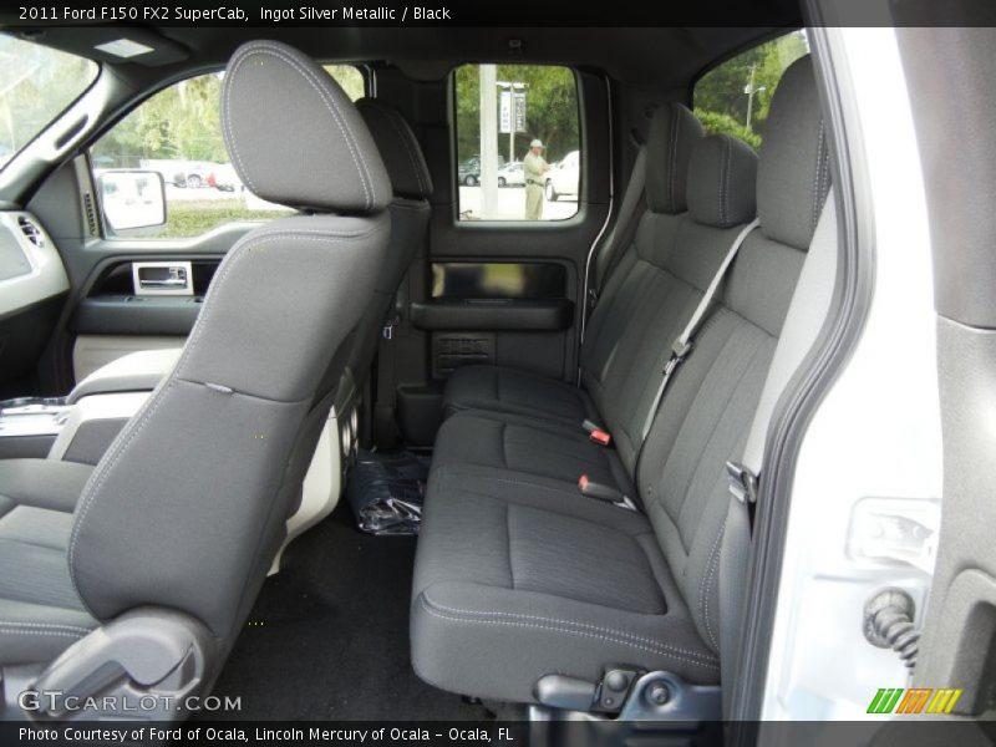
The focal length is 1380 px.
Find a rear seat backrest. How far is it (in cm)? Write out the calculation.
Location: (737, 351)
Edges: (702, 635), (807, 57)
Apparent size = √((807 − 702)² + (635 − 57)²) = 587 px
True size ≈ 89.0 cm
Depth = focal length × true size / apparent size = 1380 × 89.0 / 587 = 209.2 cm
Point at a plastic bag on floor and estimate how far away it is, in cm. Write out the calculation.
Location: (387, 492)
Edges: (382, 533), (392, 455)
Apparent size = √((392 − 382)² + (533 − 455)²) = 79 px
True size ≈ 17.5 cm
Depth = focal length × true size / apparent size = 1380 × 17.5 / 79 = 305.7 cm
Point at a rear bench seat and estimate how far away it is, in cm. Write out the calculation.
Location: (590, 552)
Edges: (481, 696), (809, 64)
Apparent size = √((809 − 481)² + (696 − 64)²) = 712 px
True size ≈ 107.2 cm
Depth = focal length × true size / apparent size = 1380 × 107.2 / 712 = 207.8 cm
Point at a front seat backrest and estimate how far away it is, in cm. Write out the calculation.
Location: (243, 360)
Edges: (158, 604), (338, 86)
Apparent size = √((338 − 158)² + (604 − 86)²) = 548 px
True size ≈ 72.6 cm
Depth = focal length × true size / apparent size = 1380 × 72.6 / 548 = 182.8 cm
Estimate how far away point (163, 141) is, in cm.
324.1
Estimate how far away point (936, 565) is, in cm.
155.1
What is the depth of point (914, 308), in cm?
154.0
